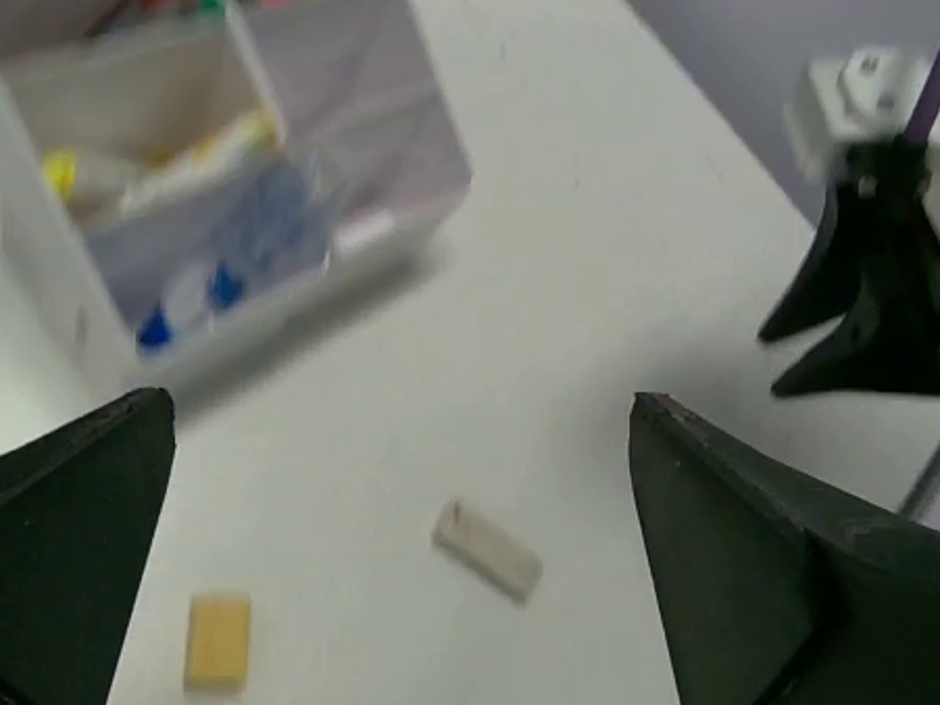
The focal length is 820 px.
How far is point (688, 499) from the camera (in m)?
0.115
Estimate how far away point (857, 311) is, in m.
0.346
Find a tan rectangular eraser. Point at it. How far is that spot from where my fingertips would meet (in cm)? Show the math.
Where the fingertips would meet: pixel (396, 408), depth ≈ 14.9 cm
Tan rectangular eraser: pixel (221, 616), depth ≈ 31.9 cm
Forward = object depth - fingertip depth = 31.9 - 14.9 = 17.0 cm
Right of the fingertips ≈ -7.5 cm
Down from the fingertips ≈ 10.0 cm
Straight-line distance = √(forward² + right² + down²) = √(17.0² + (-7.5)² + 10.0²) = 21.1 cm
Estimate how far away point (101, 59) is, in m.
0.292
